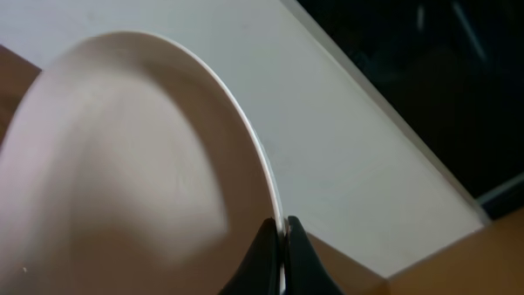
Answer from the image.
* **forward gap from the fingertips along the tool axis to the white plate at (90, 210):** 4.0 cm
* **the white plate at (90, 210) offset left or right of the jaws:** Left by 9.4 cm
